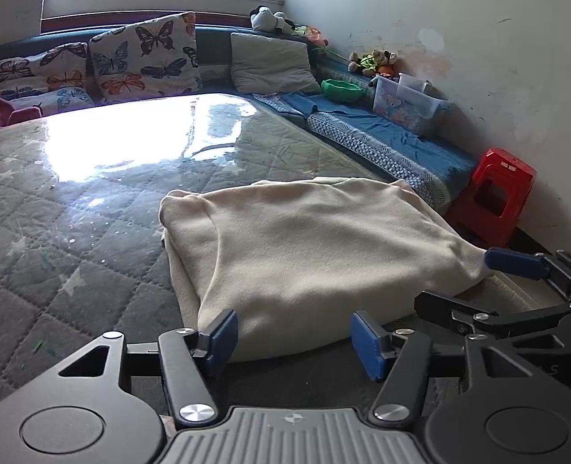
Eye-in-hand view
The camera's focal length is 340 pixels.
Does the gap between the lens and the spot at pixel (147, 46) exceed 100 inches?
No
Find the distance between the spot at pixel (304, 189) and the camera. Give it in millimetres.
That's 296 millimetres.
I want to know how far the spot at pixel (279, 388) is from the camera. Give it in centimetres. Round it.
The camera is 17 centimetres from the spot at pixel (279, 388).
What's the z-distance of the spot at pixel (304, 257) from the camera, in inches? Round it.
It's roughly 9 inches from the lens.
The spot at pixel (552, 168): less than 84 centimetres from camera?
No
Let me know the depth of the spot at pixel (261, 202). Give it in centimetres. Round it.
Looks like 27 centimetres.
